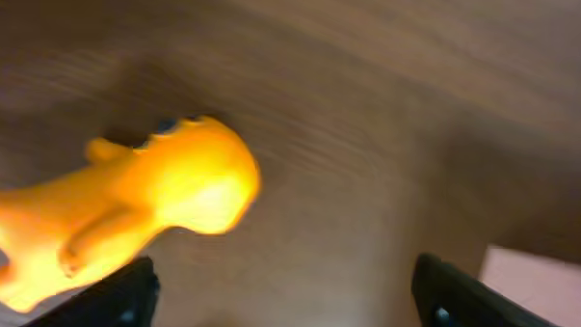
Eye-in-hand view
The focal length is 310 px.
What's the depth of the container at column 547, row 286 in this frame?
Approx. 19.8 centimetres

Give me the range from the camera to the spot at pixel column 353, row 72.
Approx. 24.6 centimetres

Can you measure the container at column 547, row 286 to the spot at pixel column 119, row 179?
Approx. 26.1 centimetres

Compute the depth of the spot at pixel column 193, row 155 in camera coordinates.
Approx. 16.0 centimetres

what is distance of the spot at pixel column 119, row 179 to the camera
Approx. 15.4 centimetres

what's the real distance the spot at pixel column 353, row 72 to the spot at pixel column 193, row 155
Approx. 14.8 centimetres

